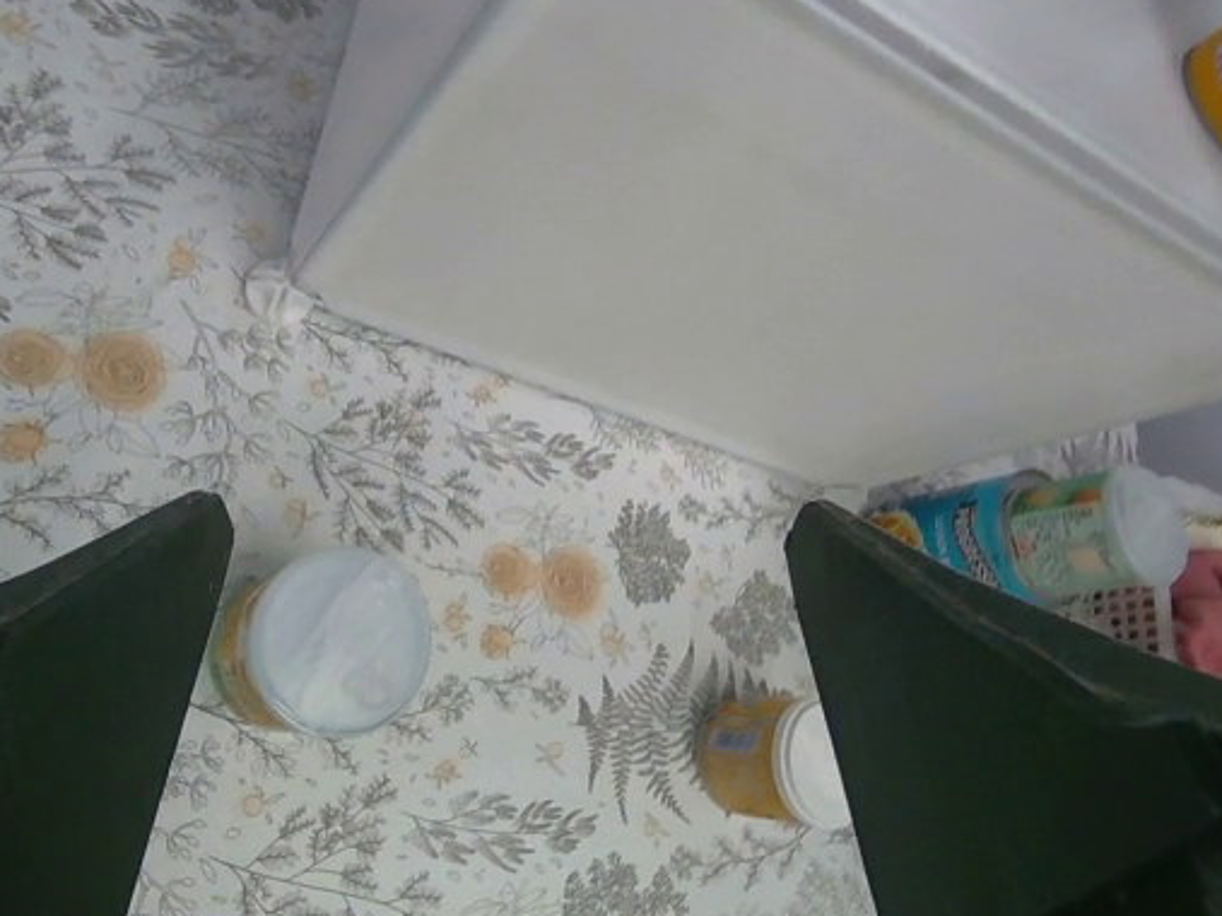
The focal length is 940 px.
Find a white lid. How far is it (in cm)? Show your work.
Pixel: (336, 652)
Opposite edges: (337, 550), (337, 736)
Apparent span = 736 - 550 = 186 px
Actual span ≈ 7.2 cm
Depth = focal length × actual span / apparent span = 940 × 7.2 / 186 = 36.4 cm
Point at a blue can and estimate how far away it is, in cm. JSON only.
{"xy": [958, 526], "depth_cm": 58.1}
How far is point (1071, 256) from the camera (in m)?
0.358
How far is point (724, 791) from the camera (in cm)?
51.9
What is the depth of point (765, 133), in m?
0.319
